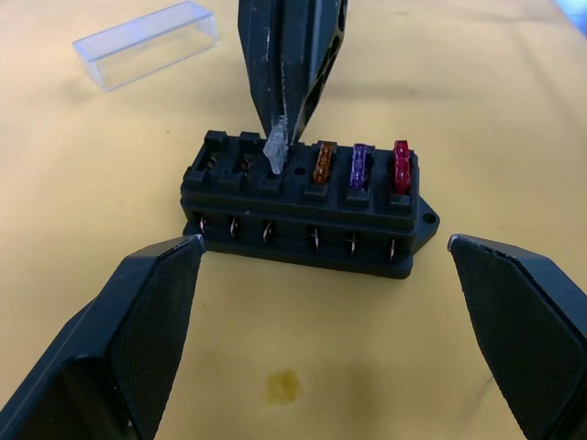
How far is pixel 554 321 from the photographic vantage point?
0.200 ft

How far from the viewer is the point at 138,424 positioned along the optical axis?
0.065m

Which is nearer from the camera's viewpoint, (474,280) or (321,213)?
(474,280)

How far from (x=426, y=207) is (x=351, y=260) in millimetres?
40

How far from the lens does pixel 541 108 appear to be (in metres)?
0.200

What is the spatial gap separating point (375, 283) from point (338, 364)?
0.035 metres

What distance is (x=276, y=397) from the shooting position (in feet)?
0.379

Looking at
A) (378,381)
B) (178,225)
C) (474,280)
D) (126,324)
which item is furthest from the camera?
(178,225)

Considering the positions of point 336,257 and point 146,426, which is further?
point 336,257

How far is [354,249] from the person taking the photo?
13.8 cm

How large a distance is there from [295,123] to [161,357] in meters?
0.087

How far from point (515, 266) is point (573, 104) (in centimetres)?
18.5

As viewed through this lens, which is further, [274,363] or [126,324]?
[274,363]

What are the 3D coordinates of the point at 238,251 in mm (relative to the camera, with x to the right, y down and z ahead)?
(-23, 13, 149)

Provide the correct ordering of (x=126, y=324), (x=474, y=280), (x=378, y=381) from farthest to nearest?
(x=378, y=381) > (x=474, y=280) > (x=126, y=324)

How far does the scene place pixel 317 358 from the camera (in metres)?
0.123

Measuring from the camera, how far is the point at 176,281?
0.270ft

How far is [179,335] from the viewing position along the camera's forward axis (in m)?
0.084

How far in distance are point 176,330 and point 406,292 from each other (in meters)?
0.089

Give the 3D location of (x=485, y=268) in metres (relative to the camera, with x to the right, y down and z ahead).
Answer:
(0.045, 0.011, 0.083)

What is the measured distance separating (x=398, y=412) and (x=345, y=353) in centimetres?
2.4

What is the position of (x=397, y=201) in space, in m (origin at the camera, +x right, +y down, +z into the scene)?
(0.036, -0.006, 0.125)

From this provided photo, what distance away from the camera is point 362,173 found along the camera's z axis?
13.0cm
